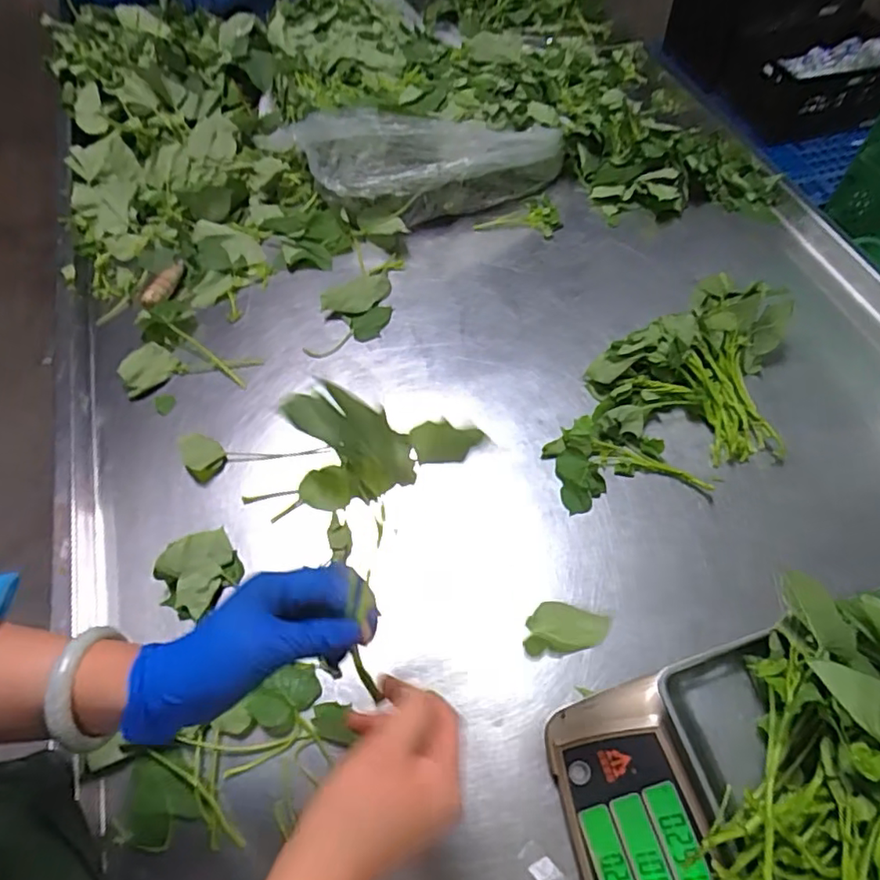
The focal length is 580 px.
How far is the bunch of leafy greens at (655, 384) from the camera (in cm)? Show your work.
Opposite edges: (542, 449), (782, 449)
Actual size: about 29.4 cm
Apparent size = 782 - 542 = 240 px
Distance = focal length * actual size / apparent size = 580 * 29.4 / 240 = 71.0 cm
